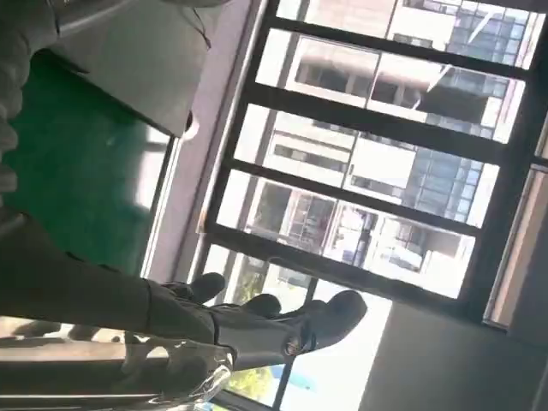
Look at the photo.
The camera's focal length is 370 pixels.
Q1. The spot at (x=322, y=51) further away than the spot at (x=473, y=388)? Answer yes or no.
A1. Yes

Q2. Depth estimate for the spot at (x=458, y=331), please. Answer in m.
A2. 2.51

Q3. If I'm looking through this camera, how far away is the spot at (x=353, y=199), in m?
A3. 2.84

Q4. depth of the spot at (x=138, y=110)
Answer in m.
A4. 0.58

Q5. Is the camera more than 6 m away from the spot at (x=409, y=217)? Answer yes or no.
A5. No

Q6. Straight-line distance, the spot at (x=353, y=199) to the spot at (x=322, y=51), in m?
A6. 1.23

